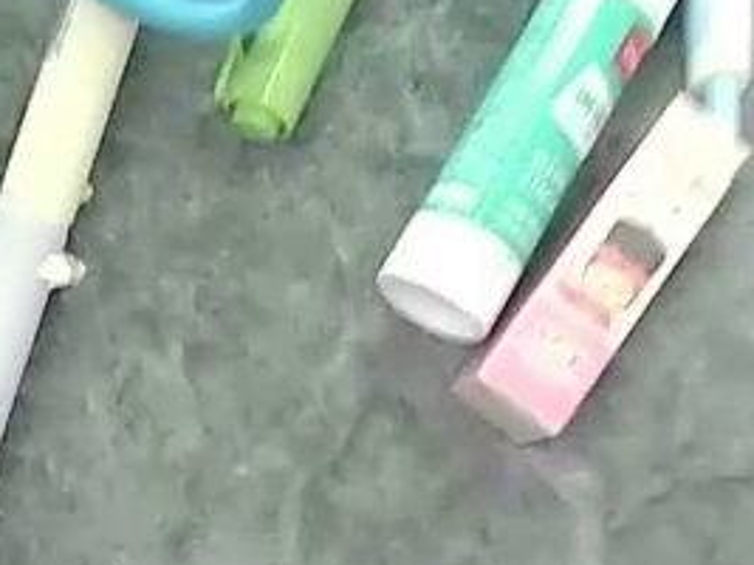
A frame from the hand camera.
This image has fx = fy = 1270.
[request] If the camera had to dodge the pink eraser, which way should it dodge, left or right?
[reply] left
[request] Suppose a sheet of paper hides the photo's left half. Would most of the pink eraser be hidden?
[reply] no
